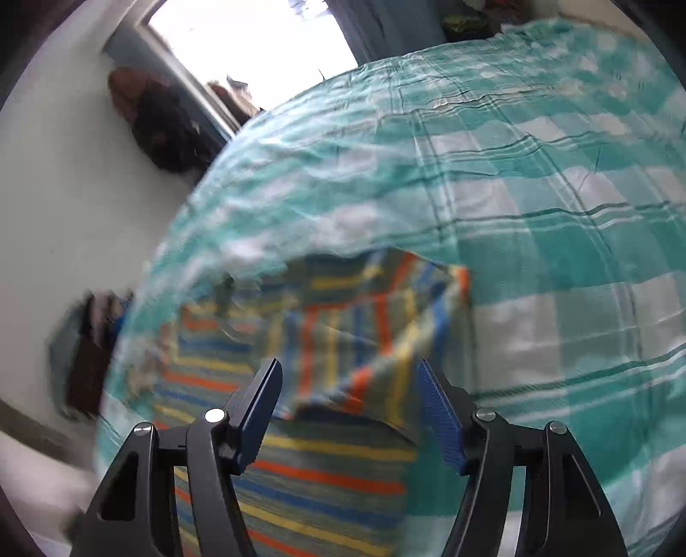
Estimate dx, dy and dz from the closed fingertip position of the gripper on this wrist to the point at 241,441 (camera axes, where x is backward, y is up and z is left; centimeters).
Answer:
(6.3, -0.8, 3.3)

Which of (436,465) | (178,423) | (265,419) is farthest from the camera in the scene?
(178,423)

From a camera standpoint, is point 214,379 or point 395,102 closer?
point 214,379

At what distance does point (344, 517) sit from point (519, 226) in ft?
1.05

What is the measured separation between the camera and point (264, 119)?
1.06 meters

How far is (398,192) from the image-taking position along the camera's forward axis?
339 millimetres

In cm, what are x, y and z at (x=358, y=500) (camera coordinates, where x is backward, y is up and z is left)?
(-16.1, -16.0, -0.9)

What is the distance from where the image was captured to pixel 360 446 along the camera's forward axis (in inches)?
7.44

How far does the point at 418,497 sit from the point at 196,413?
281 millimetres

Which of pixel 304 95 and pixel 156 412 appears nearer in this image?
pixel 156 412

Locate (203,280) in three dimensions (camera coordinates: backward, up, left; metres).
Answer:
(-0.432, 0.026, 0.260)

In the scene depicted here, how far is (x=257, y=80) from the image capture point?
226.4 centimetres

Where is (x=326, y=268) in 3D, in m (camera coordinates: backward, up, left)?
(-0.297, 0.030, 0.022)

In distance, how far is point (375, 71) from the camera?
849 mm

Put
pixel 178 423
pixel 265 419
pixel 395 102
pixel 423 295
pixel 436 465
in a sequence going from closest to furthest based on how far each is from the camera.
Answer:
pixel 265 419, pixel 436 465, pixel 423 295, pixel 178 423, pixel 395 102

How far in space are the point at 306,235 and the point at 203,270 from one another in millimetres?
238

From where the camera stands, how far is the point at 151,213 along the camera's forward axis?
1.78 m

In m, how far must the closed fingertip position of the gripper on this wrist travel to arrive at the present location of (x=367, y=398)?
0.10

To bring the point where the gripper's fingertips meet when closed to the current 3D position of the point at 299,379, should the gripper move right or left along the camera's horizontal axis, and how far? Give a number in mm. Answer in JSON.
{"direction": "left", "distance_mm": 48}

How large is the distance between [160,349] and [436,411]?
0.49 metres

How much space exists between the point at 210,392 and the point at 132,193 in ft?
7.63

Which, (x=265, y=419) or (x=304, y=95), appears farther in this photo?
(x=304, y=95)

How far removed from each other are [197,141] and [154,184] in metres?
0.55

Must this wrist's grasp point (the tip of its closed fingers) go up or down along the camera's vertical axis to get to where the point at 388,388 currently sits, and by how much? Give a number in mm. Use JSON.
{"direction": "down", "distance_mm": 39}

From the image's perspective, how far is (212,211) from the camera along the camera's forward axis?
61.5 centimetres

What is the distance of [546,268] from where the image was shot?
196 mm

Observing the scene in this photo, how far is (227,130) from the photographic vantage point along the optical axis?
2.15m
